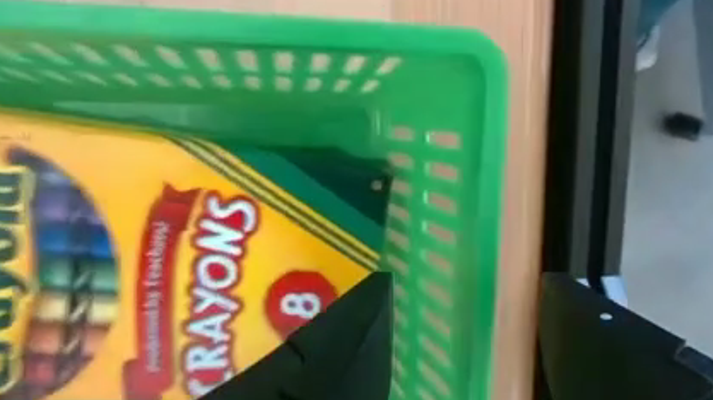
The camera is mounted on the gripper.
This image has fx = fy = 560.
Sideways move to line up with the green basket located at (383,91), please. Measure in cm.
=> 1.7cm left, more or less.
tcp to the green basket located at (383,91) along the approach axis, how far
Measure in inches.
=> 1.6in ahead.
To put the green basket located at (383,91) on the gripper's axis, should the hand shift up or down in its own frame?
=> Go up.
